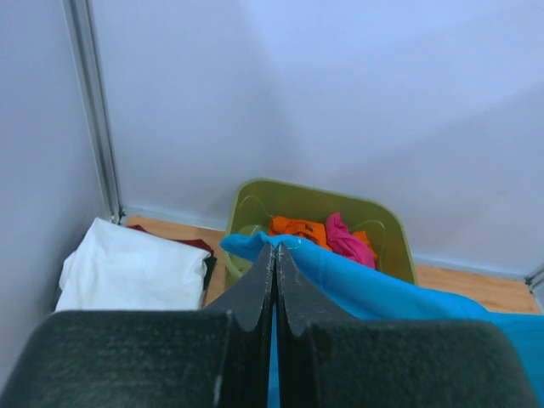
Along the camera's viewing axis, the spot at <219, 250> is 0.800 m out.
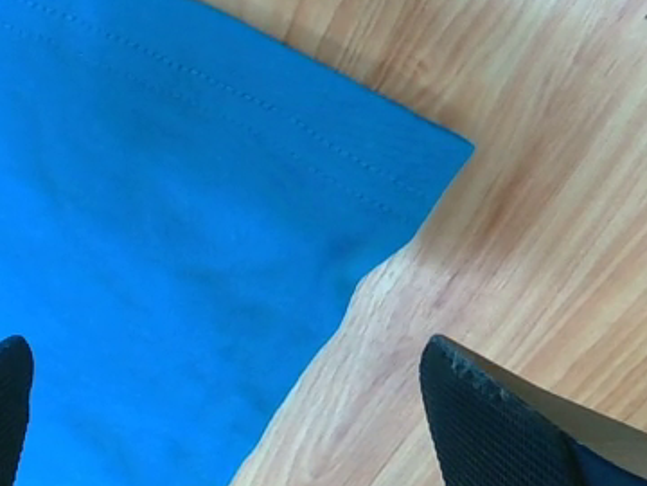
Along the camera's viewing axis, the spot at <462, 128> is 0.155 m out.
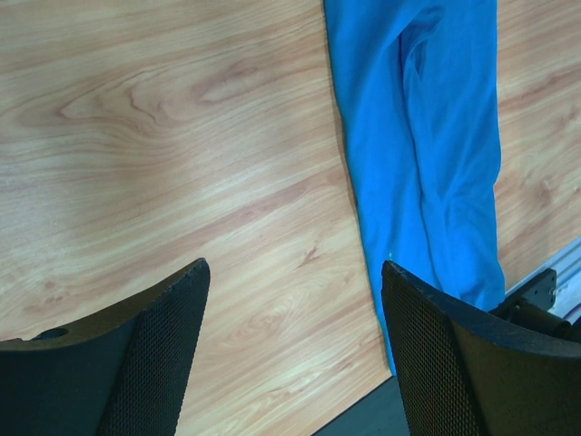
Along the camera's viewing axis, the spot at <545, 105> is 0.417 m out.
